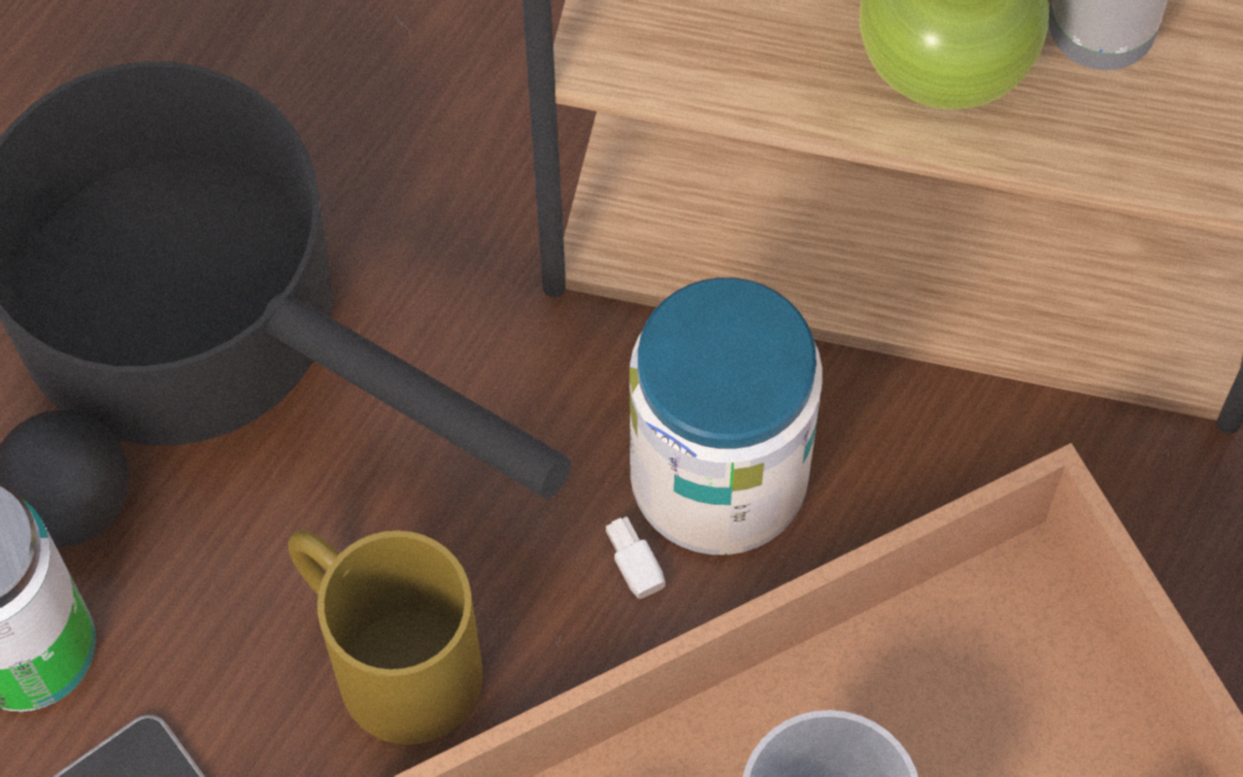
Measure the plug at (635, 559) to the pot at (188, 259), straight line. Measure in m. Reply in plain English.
Straight-line distance, the plug at (635, 559) to the pot at (188, 259): 0.29 meters.
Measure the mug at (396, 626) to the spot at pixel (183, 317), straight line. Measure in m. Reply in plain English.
Straight-line distance, the mug at (396, 626) to the spot at pixel (183, 317): 0.20 meters.
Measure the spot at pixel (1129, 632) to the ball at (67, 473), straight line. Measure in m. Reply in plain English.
Straight-line distance, the spot at pixel (1129, 632) to the ball at (67, 473): 0.51 meters.
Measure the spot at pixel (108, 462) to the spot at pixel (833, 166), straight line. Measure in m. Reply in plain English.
Straight-line distance, the spot at pixel (108, 462) to the spot at pixel (833, 166): 0.40 meters.
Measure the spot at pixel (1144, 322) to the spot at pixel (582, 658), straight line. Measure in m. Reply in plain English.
Straight-line distance, the spot at pixel (1144, 322) to the spot at pixel (582, 658): 0.33 meters.
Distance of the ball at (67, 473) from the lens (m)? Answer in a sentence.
The scene depth at the ball at (67, 473) is 1.38 meters.
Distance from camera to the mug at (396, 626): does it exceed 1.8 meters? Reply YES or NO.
NO.
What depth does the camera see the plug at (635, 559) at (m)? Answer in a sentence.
The distance between the lens and the plug at (635, 559) is 1.42 meters.
